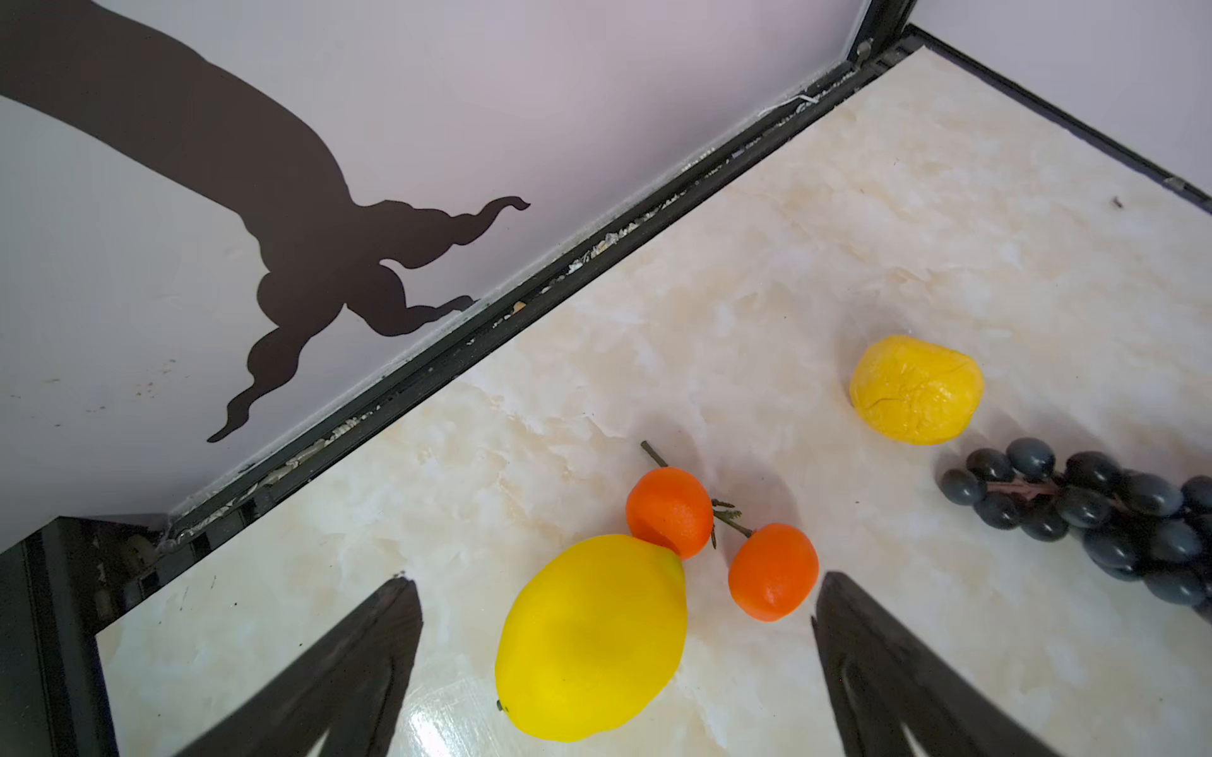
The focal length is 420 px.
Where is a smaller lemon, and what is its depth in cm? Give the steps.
Position in the image: (916, 390)
Edges: (899, 441), (931, 343)
Apparent span = √((931 − 899)² + (441 − 343)²) = 103 px
True span ≈ 4.9 cm
Depth = focal length × true span ÷ apparent span = 420 × 4.9 ÷ 103 = 20.0 cm
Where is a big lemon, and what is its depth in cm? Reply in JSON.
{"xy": [589, 638], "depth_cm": 16.6}
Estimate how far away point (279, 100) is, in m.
0.174
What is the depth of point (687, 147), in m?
0.355
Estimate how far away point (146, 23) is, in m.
0.138
